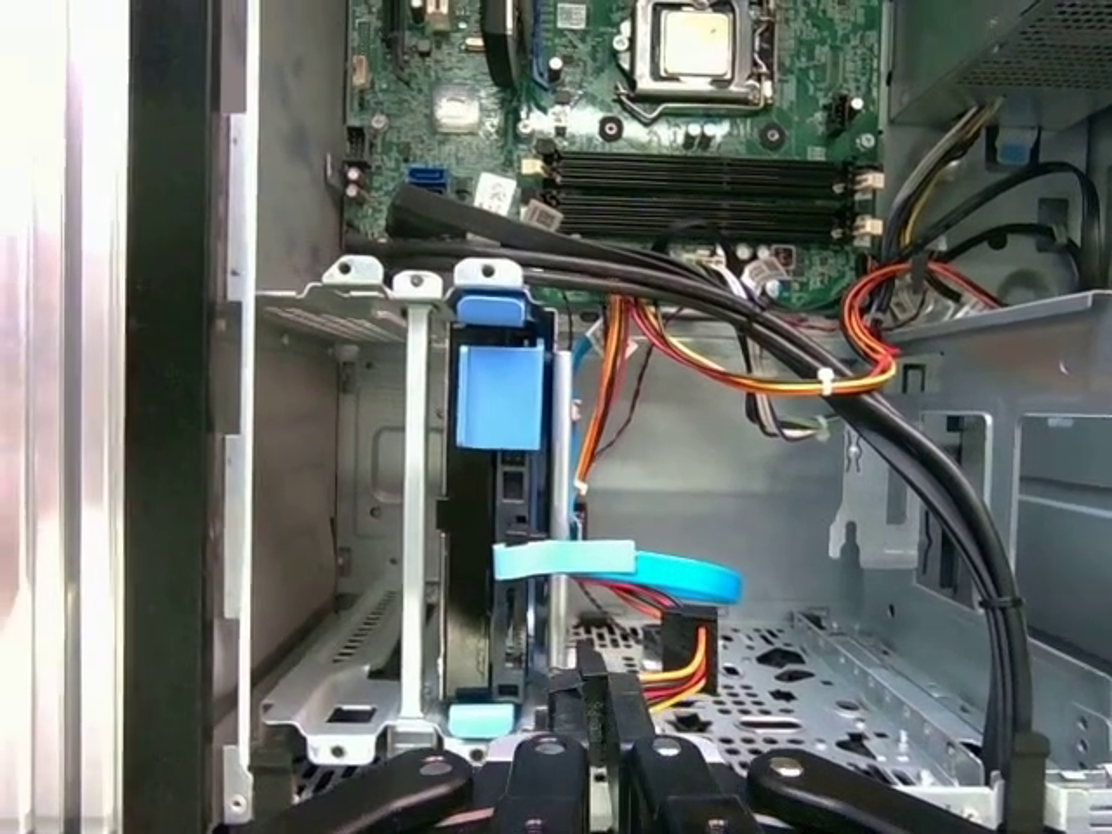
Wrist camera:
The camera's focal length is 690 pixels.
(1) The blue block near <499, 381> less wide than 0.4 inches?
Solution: Nope.
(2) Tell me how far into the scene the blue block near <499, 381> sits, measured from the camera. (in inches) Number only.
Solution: 6.9
